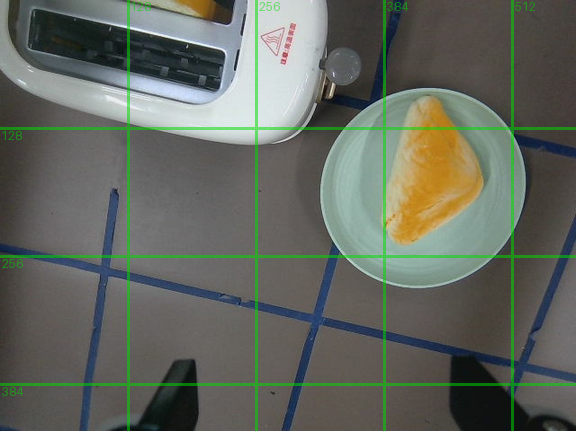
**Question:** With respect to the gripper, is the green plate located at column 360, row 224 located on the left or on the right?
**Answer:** right

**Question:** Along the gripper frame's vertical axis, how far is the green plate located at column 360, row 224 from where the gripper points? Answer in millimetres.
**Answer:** up by 23

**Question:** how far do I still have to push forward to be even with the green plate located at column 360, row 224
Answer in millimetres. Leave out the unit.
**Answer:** 279

